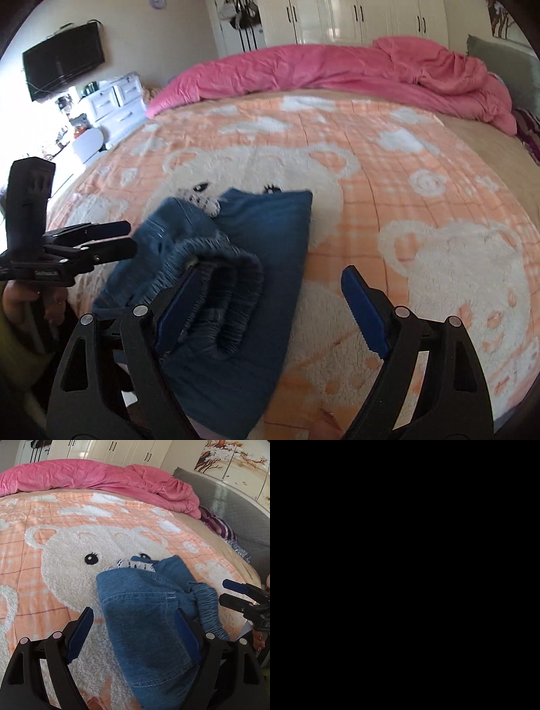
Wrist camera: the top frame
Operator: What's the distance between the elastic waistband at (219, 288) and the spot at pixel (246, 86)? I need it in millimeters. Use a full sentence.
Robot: The 3D distance between the elastic waistband at (219, 288) and the spot at pixel (246, 86) comes to 818 millimeters.
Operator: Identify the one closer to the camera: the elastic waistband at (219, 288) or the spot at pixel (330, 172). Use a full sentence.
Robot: Between the elastic waistband at (219, 288) and the spot at pixel (330, 172), the lens is nearest to the elastic waistband at (219, 288).
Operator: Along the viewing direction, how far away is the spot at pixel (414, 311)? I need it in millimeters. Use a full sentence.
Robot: The spot at pixel (414, 311) sits 125 millimeters from the camera.
